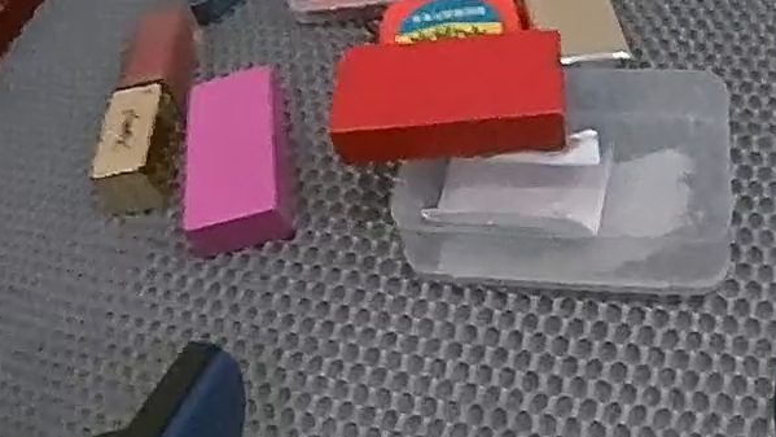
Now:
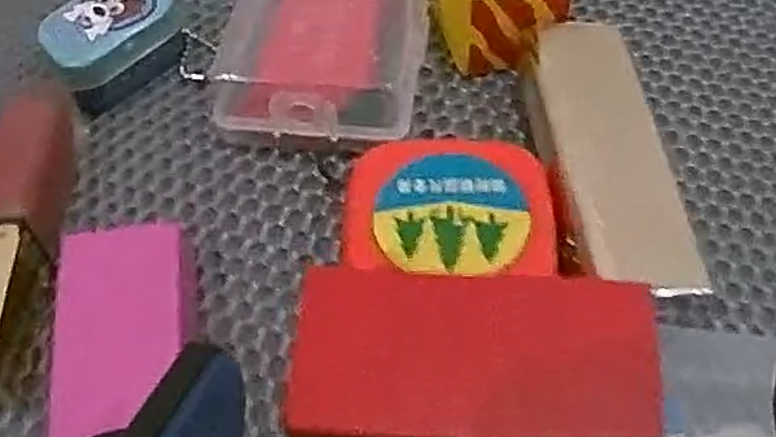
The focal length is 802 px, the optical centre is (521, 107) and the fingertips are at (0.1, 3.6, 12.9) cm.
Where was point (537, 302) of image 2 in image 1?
[487, 46]
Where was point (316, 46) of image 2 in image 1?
out of view
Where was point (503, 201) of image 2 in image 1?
[483, 19]
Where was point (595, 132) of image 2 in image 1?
out of view
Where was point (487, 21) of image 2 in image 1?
out of view
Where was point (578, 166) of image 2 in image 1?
out of view
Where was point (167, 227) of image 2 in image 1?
[262, 69]
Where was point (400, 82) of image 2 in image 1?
out of view
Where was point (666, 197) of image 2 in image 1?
[599, 3]
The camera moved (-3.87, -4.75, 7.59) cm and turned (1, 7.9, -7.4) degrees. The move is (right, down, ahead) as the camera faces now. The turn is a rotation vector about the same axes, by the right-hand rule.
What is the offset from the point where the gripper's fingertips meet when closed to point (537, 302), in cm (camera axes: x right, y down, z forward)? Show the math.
Same point in image 1: (487, 46)
Lens distortion: small
Without the rotation = (487, 46) rotated by (-1, -7.9, 7.4) degrees = (383, 48)
Shift in y = 48 − 302 = -254 px
Pixels from centre = 48 − 107 = -59 px
Depth = (focal length × move down − pixels from centre × move ahead) / shift = (802 × (-4.75) − (-59) × 7.59) / (-254) = (-3809.5 − (-447.81)) / (-254) = -3361.69 / (-254) = 13.2 cm
Right of the camera = (x − centre x) × depth / focal length = (537 − 521) × 13.2 / 802 = 0.3 cm
Down from the camera = (y − centre y) × depth / focal length = (302 − 107) × 13.2 / 802 = 3.2 cm
Offset = (right, down, depth) − fingertips = (0.3, 3.2, 13.2) − (0.1, 3.6, 12.9) = (0.2, -0.4, 0.3) cm
Is that point where the fingertips would close? yes
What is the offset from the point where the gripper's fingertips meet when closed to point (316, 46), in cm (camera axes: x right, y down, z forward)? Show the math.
Same point in image 1: out of view, so can't triangulate
Depth ≈ 19.2 cm
Right of the camera = (x − centre x) × depth / focal length = (316 − 521) × 19.2 / 802 = -4.9 cm
Down from the camera = (y − centre y) × depth / focal length = (46 − 107) × 19.2 / 802 = -1.5 cm
Offset = (right, down, depth) − fingertips = (-4.9, -1.5, 19.2) − (0.1, 3.6, 12.9) = (-5.0, -5.1, 6.3) cm
Is that point where the fingertips would close? no
